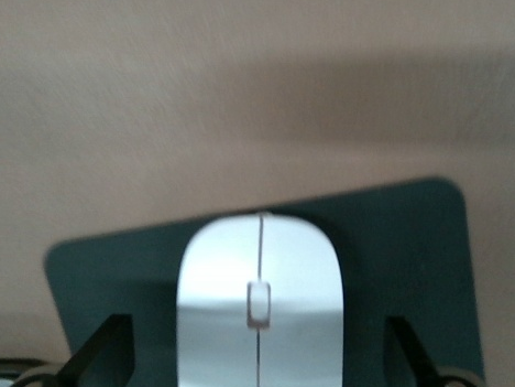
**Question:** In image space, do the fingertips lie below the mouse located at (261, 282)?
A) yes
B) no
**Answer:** A

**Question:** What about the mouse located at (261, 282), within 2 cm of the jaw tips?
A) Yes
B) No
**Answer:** B

